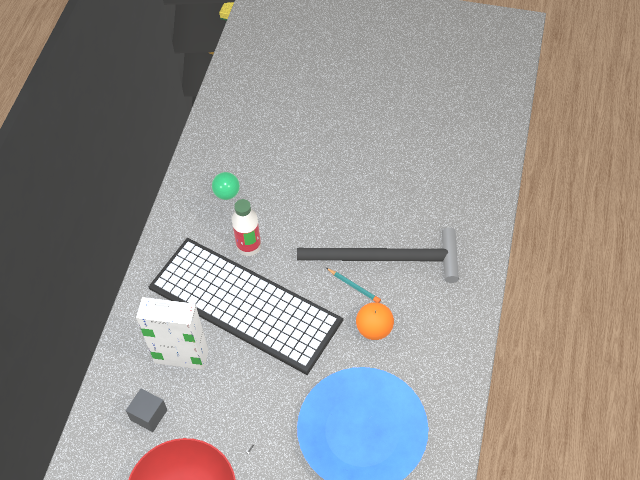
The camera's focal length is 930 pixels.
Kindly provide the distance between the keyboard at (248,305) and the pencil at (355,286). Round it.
21cm
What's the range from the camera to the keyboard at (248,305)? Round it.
176cm
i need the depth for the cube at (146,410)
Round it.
162cm
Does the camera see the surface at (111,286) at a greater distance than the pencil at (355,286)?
Yes
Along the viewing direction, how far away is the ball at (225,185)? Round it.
187cm
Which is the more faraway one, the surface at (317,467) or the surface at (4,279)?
The surface at (4,279)
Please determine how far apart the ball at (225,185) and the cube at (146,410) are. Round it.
49cm
